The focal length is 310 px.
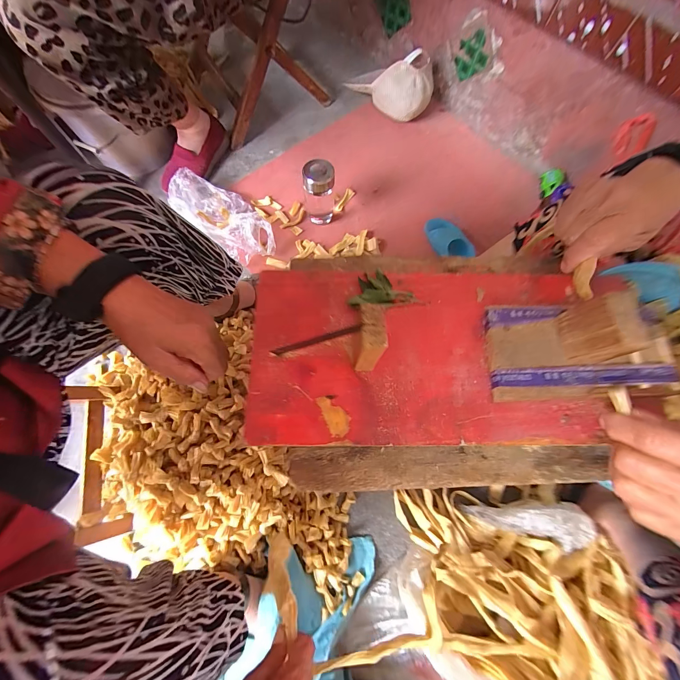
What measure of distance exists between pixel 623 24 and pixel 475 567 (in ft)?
3.544

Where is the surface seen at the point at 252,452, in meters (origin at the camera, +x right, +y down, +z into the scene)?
(-0.163, 0.211, 0.584)

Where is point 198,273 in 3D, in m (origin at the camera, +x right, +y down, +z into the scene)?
(-0.221, -0.104, 0.489)

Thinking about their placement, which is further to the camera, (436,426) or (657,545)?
(657,545)

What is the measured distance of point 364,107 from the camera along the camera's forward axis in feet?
3.128

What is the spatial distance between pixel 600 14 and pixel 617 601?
1.091m

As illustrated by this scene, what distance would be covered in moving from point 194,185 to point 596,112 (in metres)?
1.021

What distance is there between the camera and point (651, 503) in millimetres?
224

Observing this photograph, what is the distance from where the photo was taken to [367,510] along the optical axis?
0.655m

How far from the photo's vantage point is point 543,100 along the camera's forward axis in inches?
33.05

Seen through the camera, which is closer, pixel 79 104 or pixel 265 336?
pixel 265 336

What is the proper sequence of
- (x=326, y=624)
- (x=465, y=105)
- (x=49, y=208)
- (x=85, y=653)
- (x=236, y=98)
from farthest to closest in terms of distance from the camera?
(x=465, y=105) → (x=236, y=98) → (x=326, y=624) → (x=49, y=208) → (x=85, y=653)

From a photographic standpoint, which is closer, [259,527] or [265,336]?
[265,336]

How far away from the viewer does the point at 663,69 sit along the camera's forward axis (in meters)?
0.609

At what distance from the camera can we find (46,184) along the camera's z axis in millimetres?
276

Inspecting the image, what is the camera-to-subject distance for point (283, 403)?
0.905 ft

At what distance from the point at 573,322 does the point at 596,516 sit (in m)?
0.542

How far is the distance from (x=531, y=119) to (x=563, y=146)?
0.118 metres

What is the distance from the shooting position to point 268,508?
57.3cm

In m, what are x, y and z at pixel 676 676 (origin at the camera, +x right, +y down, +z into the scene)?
(0.361, 0.362, 0.335)

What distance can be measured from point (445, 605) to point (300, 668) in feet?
1.313

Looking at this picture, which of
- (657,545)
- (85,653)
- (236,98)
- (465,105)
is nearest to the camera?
(85,653)

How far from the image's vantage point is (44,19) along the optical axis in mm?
443
